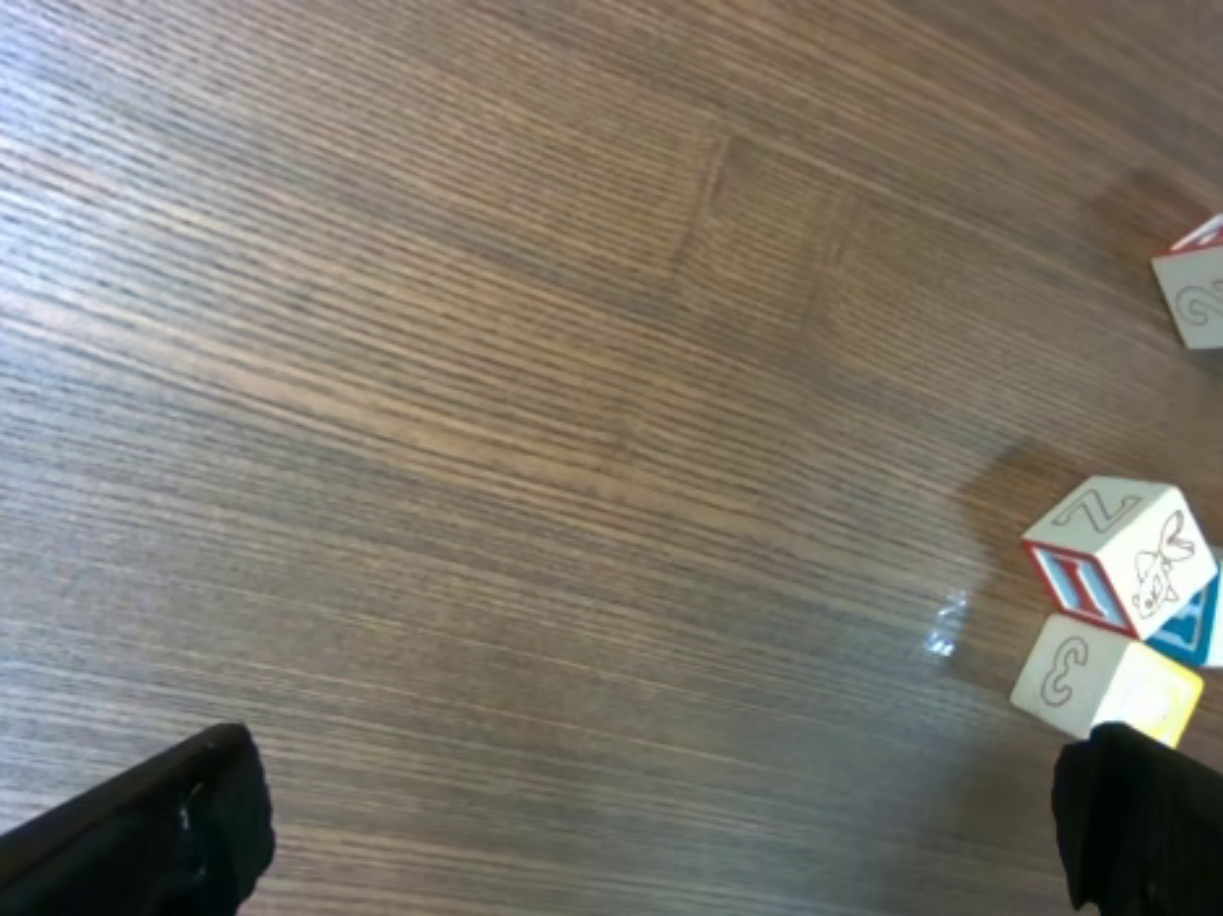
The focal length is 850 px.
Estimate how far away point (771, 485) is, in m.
0.213
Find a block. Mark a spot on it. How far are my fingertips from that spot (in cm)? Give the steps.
Where the fingertips would meet: at (669, 770), depth ≈ 9.5 cm
Block: at (1117, 545), depth ≈ 21.1 cm
Ahead = object depth - fingertip depth = 21.1 - 9.5 = 11.6 cm
Right of the fingertips ≈ 11.1 cm
Down from the fingertips ≈ -1.5 cm
Distance = sqrt(ahead^2 + right^2 + down^2) = sqrt(11.6^2 + 11.1^2 + (-1.5)^2) = 16.1 cm
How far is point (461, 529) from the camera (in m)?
0.191
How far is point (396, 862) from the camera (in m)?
0.193
